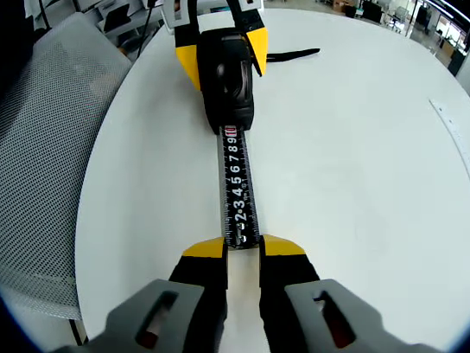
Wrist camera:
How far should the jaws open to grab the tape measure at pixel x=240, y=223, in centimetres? 2.3 centimetres
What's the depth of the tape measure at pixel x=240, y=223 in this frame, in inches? 4.8 inches
